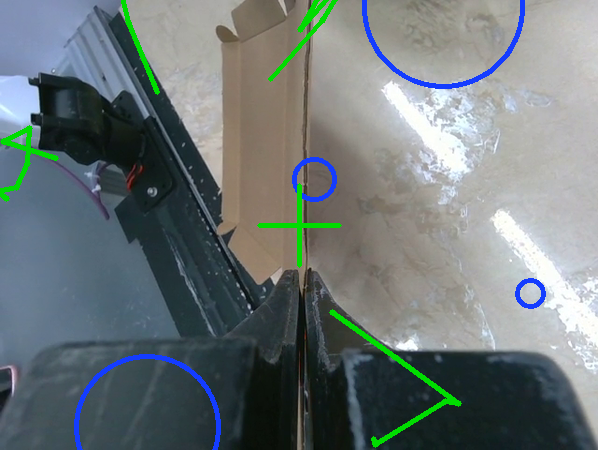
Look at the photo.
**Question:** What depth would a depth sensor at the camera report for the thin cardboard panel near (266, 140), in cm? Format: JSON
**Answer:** {"value_cm": 29.6}

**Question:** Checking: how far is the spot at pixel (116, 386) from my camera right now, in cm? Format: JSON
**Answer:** {"value_cm": 3.1}

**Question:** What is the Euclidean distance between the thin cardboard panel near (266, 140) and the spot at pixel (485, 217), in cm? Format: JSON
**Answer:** {"value_cm": 21.7}

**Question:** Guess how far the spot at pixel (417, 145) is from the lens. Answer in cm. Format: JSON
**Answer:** {"value_cm": 38.1}

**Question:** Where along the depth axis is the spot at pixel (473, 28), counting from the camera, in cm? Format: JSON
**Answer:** {"value_cm": 36.9}

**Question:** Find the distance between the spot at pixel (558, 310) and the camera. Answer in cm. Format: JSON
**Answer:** {"value_cm": 31.6}

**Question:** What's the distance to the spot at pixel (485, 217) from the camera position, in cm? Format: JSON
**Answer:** {"value_cm": 34.8}

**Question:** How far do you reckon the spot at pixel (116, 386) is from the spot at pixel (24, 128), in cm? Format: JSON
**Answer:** {"value_cm": 48.1}

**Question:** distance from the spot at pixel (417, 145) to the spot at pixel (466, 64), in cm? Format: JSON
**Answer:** {"value_cm": 9.2}

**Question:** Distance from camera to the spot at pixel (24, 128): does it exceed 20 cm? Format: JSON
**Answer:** {"value": true}

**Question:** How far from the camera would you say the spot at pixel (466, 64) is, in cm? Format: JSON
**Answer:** {"value_cm": 36.8}

